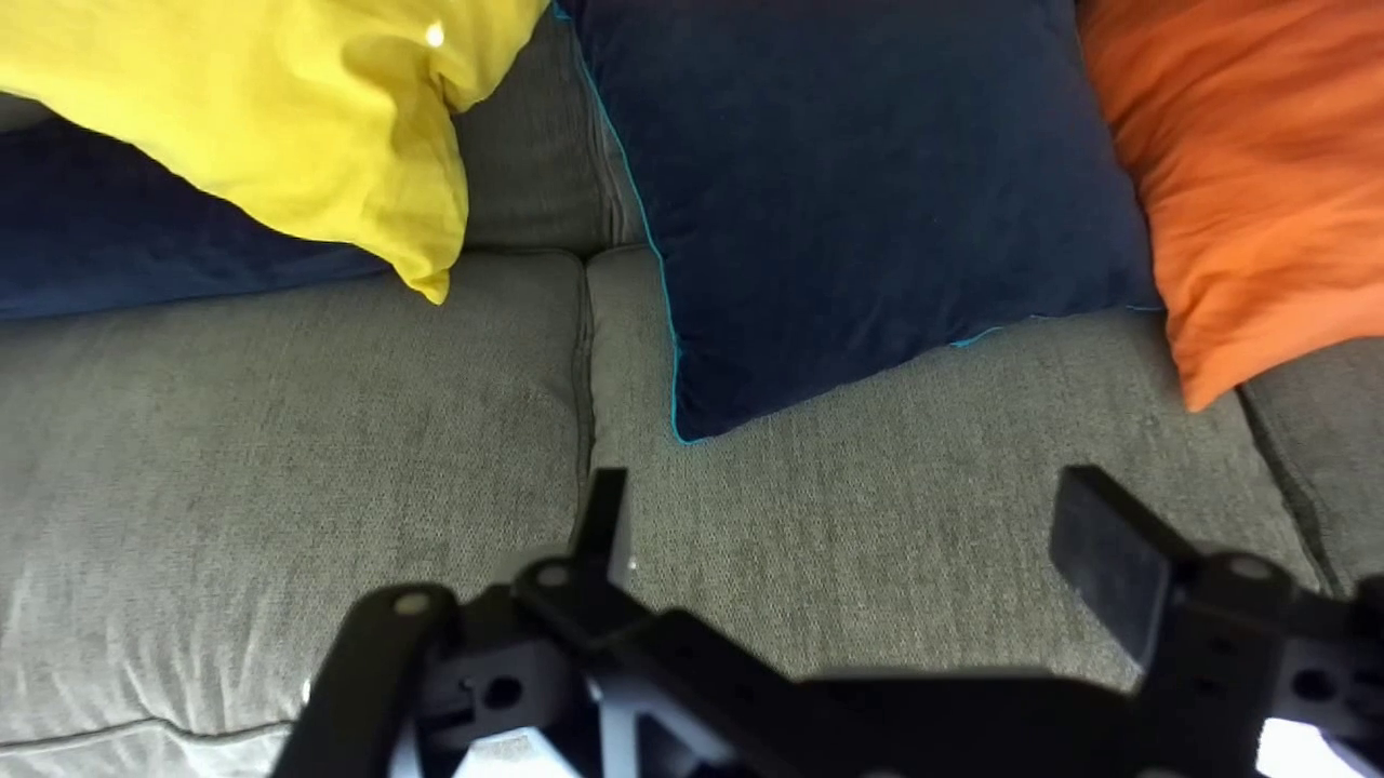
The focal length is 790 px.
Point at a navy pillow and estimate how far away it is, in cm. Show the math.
Pixel: (887, 192)
Edges: (644, 215), (1091, 93)
Span in the image = sqrt((1091 - 644)^2 + (215 - 93)^2) = 463 px
Physical span: about 35.6 cm
Depth = focal length * physical span / span in the image = 790 * 35.6 / 463 = 60.7 cm
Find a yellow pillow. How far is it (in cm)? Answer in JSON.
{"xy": [281, 95], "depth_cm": 53.9}
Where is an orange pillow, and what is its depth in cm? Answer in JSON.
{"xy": [1237, 82], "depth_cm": 61.0}
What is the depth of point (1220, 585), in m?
0.112
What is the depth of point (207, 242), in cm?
65.5
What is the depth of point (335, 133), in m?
0.557
